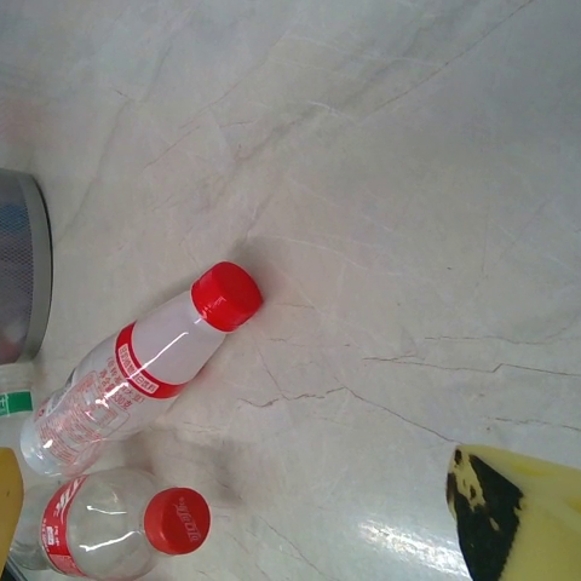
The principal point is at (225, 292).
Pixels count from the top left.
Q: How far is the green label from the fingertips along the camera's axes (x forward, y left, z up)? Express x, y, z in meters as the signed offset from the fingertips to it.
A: (0.346, 0.205, -0.070)
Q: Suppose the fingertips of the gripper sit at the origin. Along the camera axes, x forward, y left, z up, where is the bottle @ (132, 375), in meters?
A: (0.154, 0.050, -0.008)
